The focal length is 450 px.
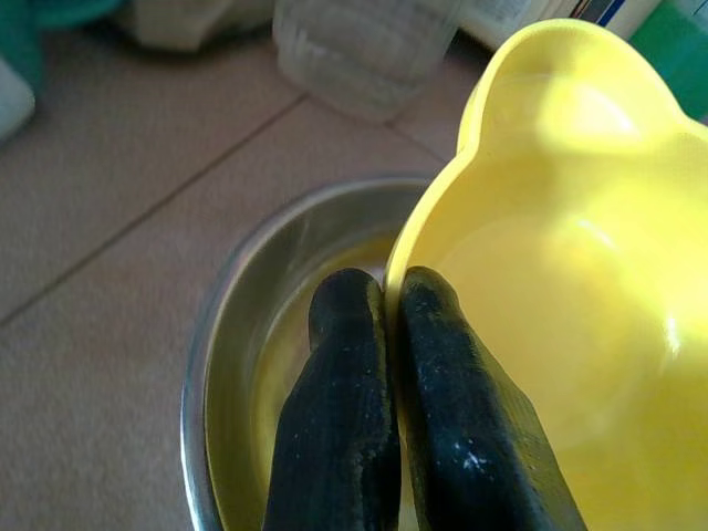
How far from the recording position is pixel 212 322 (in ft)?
0.479

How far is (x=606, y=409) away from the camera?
0.473 feet

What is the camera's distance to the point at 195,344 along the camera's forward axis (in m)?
0.141

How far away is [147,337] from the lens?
0.140 metres

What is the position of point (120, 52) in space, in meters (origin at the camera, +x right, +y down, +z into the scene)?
(-0.107, -0.099, 0.200)

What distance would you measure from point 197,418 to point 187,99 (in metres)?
0.145

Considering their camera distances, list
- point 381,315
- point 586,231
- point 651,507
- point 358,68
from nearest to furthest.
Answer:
1. point 381,315
2. point 651,507
3. point 586,231
4. point 358,68

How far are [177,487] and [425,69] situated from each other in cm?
20.6

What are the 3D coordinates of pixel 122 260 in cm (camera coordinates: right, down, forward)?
(-8.0, -0.3, 15.2)

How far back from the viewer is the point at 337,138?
0.721ft

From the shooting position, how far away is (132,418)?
0.415ft

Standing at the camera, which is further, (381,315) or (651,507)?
(651,507)

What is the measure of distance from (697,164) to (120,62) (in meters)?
0.227

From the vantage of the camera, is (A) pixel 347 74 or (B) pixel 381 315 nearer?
(B) pixel 381 315

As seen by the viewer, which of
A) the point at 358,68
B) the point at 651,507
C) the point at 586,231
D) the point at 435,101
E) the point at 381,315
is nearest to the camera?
the point at 381,315

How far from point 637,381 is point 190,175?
182 mm

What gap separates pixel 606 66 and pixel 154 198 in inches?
6.29

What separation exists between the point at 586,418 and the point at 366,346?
113 mm

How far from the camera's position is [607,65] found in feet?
0.413

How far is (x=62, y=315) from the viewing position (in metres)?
0.137

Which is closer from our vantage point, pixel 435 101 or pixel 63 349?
pixel 63 349

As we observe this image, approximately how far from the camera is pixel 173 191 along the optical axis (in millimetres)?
173

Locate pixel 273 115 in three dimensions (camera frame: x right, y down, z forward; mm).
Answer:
(-39, -75, 214)
